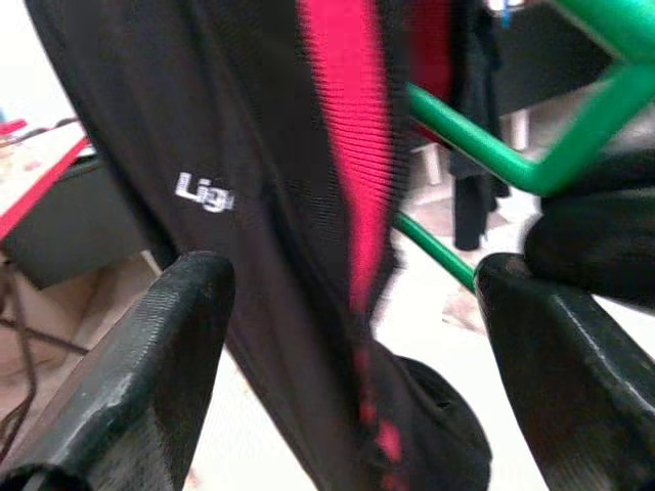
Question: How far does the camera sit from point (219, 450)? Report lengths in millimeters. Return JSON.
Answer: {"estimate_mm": 938}

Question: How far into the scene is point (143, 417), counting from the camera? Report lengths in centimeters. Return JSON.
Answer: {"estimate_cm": 5.8}

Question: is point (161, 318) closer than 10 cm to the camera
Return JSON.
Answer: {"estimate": true}

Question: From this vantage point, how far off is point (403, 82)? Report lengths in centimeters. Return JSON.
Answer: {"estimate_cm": 7.3}

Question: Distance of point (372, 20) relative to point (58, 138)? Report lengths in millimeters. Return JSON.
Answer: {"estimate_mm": 947}

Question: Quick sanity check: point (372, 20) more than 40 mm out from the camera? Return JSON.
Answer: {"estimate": true}

